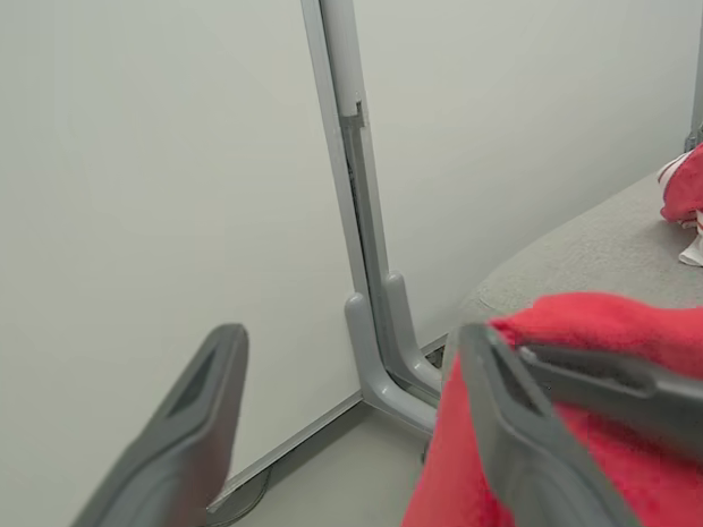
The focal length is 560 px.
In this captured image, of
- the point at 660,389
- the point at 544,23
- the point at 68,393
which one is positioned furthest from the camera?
the point at 544,23

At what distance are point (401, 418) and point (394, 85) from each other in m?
0.48

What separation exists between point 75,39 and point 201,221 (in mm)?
213

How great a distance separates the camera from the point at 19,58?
501mm

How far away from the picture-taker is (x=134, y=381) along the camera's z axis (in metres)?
0.63

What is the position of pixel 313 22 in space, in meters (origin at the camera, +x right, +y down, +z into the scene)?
(-0.044, -0.287, 0.679)

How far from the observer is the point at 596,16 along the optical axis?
1022 millimetres

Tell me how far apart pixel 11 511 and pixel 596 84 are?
114.6cm

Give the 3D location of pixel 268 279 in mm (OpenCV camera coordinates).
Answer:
(-105, 21, 713)

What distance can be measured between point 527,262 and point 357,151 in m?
0.29

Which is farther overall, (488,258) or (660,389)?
(488,258)

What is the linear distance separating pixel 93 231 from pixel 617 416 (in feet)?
1.85

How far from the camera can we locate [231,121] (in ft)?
2.10

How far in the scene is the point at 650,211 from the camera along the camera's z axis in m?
0.60

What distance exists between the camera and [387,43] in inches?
29.48

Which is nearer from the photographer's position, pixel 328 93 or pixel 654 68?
pixel 328 93

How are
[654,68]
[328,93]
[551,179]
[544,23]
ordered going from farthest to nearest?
[654,68] > [551,179] > [544,23] > [328,93]

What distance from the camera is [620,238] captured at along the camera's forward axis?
55.8 centimetres

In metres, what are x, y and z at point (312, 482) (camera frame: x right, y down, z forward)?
(-0.057, 0.328, 0.811)

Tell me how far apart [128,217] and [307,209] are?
22.7cm

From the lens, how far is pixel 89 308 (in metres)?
0.58

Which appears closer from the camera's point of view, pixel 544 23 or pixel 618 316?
pixel 618 316

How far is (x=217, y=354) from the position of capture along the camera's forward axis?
0.10 m
